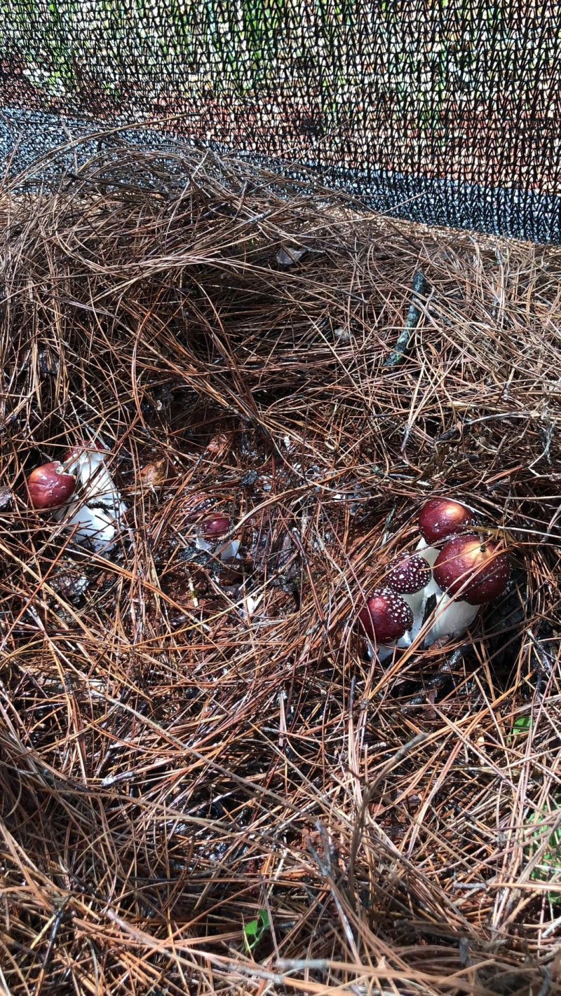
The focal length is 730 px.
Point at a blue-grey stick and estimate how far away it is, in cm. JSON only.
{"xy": [409, 320], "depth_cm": 61.7}
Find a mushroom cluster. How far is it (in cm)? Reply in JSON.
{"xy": [438, 578], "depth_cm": 45.7}
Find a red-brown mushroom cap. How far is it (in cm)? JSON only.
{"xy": [471, 570], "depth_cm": 44.3}
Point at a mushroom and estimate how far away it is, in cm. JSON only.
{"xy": [92, 497], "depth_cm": 57.6}
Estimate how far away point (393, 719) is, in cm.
46.5
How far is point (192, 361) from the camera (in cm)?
62.8
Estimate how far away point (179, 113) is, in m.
0.86
